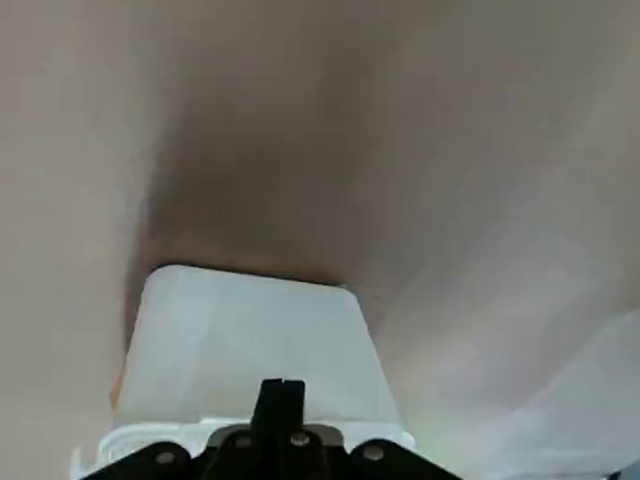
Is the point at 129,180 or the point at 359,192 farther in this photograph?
the point at 359,192

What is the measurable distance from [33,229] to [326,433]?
17.8 centimetres

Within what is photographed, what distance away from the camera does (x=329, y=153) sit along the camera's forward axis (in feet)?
0.73

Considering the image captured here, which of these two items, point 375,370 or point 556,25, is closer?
point 556,25

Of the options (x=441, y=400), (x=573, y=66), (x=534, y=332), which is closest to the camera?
(x=573, y=66)

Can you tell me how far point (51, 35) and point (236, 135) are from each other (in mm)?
81

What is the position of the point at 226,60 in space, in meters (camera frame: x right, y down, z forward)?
(-0.039, -0.075, 0.184)

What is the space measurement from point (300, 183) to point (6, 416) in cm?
30.0

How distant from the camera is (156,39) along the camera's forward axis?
0.17 metres

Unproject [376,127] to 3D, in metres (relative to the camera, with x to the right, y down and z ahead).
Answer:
(0.027, -0.055, 0.217)

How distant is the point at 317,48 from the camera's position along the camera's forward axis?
0.616ft

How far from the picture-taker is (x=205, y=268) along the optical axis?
0.26m

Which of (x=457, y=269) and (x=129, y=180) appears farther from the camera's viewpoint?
(x=457, y=269)

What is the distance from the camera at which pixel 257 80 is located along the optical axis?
7.56 inches

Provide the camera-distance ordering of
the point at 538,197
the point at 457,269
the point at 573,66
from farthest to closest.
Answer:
the point at 457,269 → the point at 538,197 → the point at 573,66

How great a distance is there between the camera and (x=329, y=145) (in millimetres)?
219

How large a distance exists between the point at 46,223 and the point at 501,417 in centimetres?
46.7

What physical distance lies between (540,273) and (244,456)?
0.911 feet

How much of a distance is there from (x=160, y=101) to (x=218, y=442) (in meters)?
0.14

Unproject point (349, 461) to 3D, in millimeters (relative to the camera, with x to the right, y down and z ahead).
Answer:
(7, 53, 106)

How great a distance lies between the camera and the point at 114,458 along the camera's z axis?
0.17m

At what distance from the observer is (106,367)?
0.31m

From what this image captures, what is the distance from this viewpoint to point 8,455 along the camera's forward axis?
37.2cm
